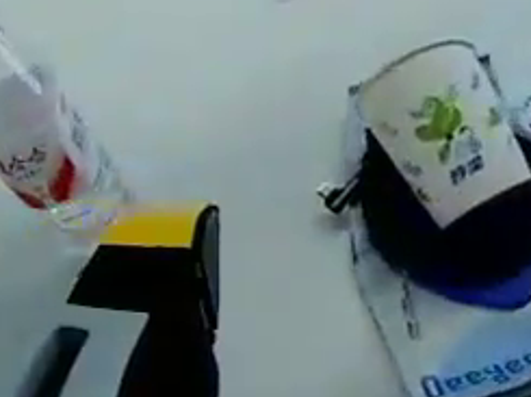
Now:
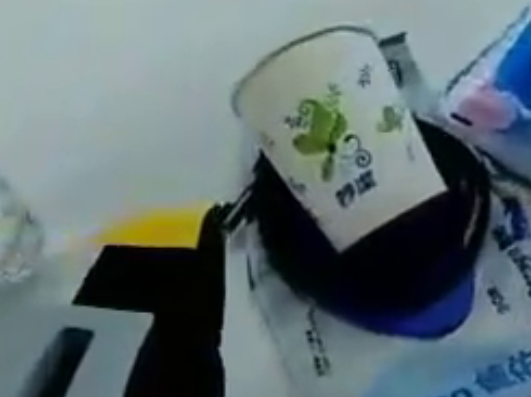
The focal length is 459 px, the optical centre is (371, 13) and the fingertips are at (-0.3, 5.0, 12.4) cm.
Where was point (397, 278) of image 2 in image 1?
[484, 254]
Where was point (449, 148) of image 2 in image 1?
[530, 150]
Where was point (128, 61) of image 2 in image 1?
[226, 64]
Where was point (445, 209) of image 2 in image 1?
[525, 200]
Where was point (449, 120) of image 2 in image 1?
[528, 129]
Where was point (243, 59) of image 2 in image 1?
[340, 69]
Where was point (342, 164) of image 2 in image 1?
[457, 149]
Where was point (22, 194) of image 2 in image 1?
[123, 172]
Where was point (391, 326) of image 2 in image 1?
[474, 297]
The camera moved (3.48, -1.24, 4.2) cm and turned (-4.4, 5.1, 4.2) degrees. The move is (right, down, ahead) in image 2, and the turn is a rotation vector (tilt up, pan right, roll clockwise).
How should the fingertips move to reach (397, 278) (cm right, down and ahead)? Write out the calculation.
Match in image 1: (484, 254)
Lens distortion: noticeable, but triangulation still works here
With the camera's turn undone = (484, 254) rotated by (4.4, -5.1, -4.2) degrees = (453, 200)
Shift in y = 200 - 278 = -78 px
Pixels from centre = 200 - 13 = 187 px
Depth = (focal length * move down - pixels from centre * move ahead) / shift = (459 * (-1.24) - 187 * 4.2) / (-78) = (-569.16 - 785.4) / (-78) = -1354.56 / (-78) = 17.4 cm
Right of the camera: about 1.1 cm
Down from the camera: about 11.4 cm
From the fingertips = (right, down, depth) - fingertips = (1.1, 11.4, 17.4) - (-0.3, 5.0, 12.4) = (1.4, 6.4, 5.0) cm
If I closed now, would that point be between the fingertips? no
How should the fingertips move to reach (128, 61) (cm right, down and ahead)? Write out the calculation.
Match in image 1: (226, 64)
Lens distortion: too large to triangulate
Estimated depth: about 30.3 cm
Right of the camera: about -17.9 cm
Down from the camera: about 3.5 cm
From the fingertips = (right, down, depth) - fingertips = (-17.9, 3.5, 30.3) - (-0.3, 5.0, 12.4) = (-17.6, -1.5, 17.9) cm
If I closed now, would that point be between the fingertips? no
